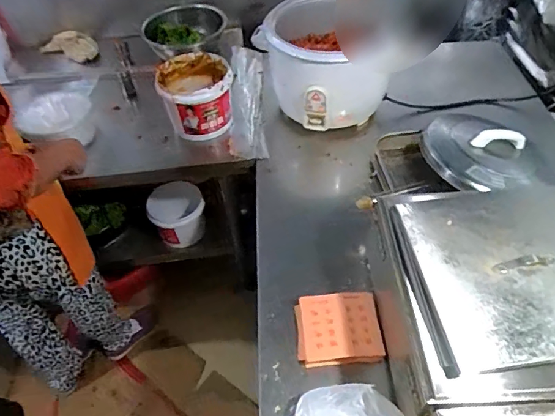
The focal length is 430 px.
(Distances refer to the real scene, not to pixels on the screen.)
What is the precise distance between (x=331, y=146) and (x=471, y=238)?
52.5 centimetres

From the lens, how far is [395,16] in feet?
4.55

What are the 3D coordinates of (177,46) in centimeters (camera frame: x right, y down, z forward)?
(-26.8, -43.0, 114.8)

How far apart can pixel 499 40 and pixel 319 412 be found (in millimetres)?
1325

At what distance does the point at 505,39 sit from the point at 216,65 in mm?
992

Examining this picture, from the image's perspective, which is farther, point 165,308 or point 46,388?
point 165,308

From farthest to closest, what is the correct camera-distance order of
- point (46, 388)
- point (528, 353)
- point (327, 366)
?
point (46, 388)
point (327, 366)
point (528, 353)

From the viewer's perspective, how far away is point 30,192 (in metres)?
0.69

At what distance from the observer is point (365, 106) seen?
105.1 centimetres

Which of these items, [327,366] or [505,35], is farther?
[505,35]

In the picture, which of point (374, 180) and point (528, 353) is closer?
point (528, 353)

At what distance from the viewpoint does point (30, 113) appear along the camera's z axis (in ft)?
3.30

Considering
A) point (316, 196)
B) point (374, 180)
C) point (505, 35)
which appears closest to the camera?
point (374, 180)

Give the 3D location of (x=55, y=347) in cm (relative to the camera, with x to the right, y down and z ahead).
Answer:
(-60.4, 37.8, 117.0)

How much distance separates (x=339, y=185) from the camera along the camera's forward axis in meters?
1.10

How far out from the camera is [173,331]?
1463 mm

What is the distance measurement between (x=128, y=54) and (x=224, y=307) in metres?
0.87

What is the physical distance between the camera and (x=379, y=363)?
2.425 feet

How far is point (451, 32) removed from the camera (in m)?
1.39

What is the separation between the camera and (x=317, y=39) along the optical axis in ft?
3.54

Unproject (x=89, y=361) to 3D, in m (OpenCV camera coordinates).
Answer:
(-0.588, 0.478, 1.342)

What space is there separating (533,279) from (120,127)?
89.6 cm

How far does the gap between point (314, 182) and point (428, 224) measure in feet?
1.53
